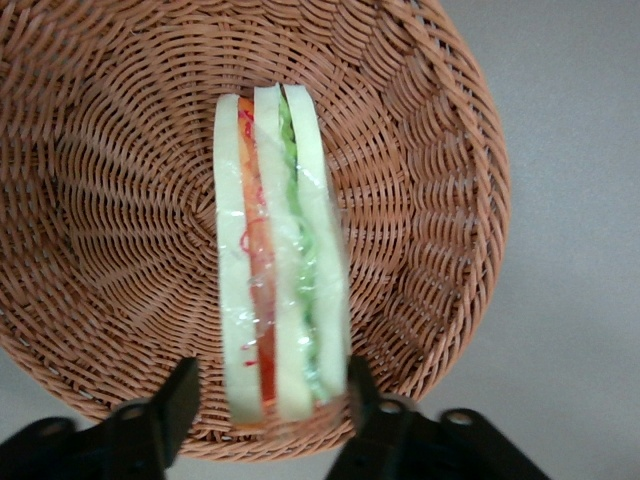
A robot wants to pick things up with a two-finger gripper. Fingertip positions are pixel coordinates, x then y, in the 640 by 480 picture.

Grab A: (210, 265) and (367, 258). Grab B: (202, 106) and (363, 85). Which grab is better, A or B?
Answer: A

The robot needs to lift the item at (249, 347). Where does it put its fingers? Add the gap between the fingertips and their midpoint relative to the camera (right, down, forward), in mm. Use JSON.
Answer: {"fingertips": [[205, 261], [372, 247]], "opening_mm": 72, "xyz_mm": [-15, 4, 165]}

